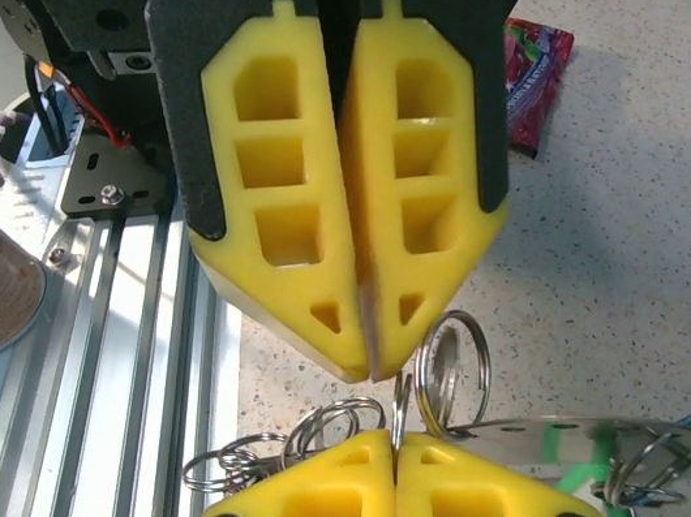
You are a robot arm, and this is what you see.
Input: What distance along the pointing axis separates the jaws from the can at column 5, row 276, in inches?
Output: 6.6 inches
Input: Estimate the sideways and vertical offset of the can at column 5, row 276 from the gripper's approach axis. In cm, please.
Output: 20.5 centimeters left, then 4.9 centimeters down
